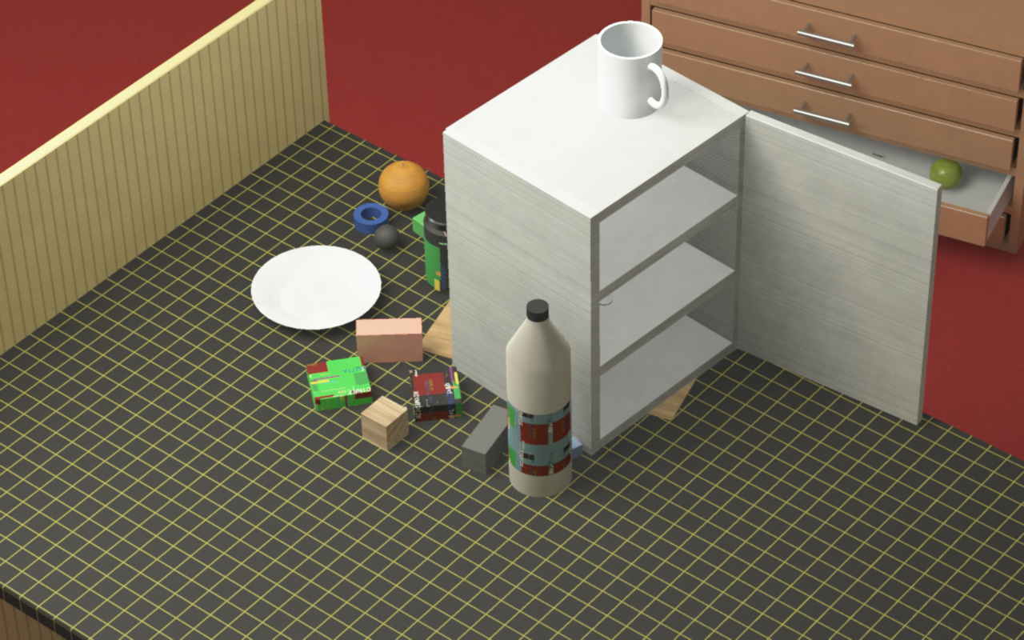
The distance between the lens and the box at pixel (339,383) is 452 centimetres.
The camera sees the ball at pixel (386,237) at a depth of 476 centimetres.
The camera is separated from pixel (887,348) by 441 centimetres.
